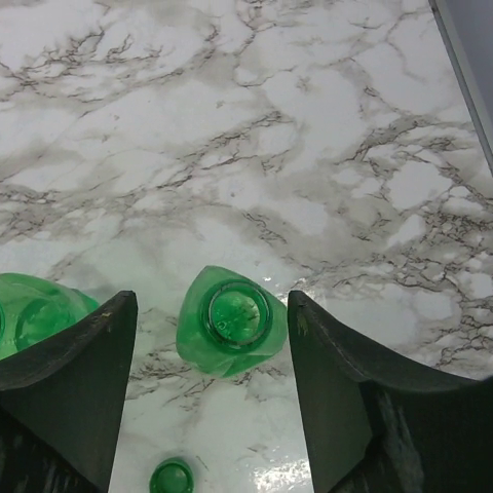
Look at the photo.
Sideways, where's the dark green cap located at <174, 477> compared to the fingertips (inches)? 1.2 to the left
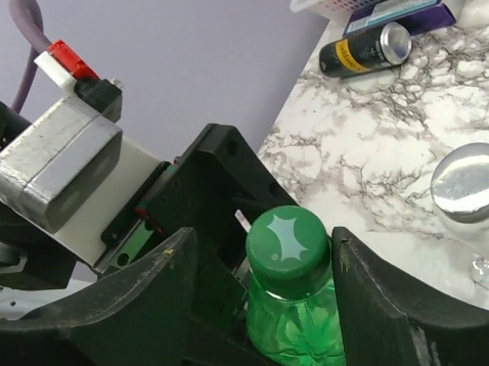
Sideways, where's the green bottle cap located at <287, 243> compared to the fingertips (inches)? 0.3 to the right
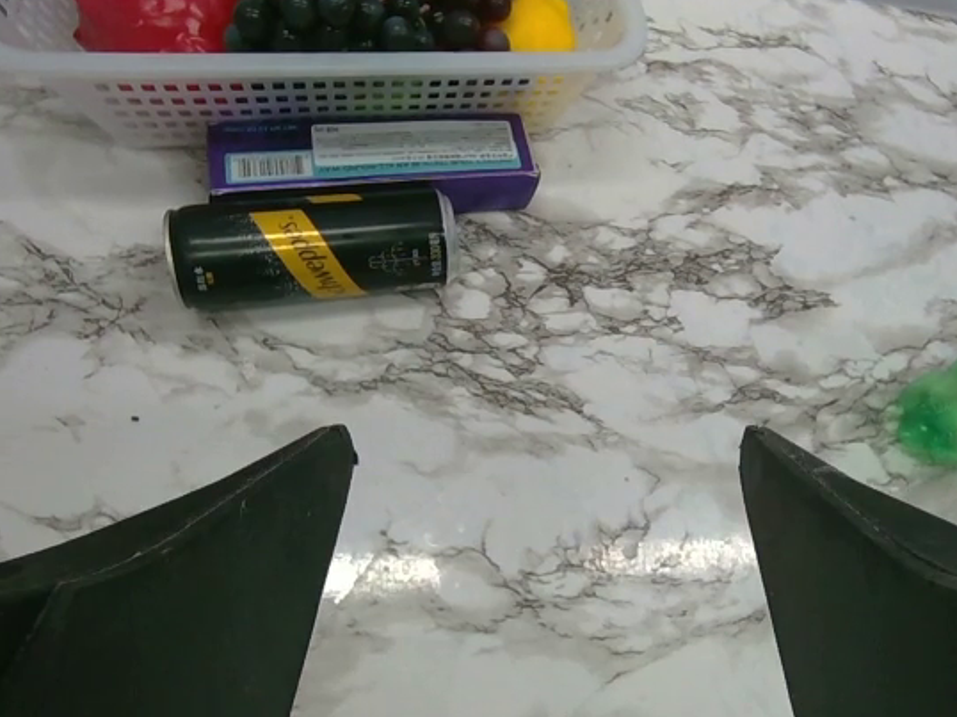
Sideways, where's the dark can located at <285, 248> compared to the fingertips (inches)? 5.6 to the left
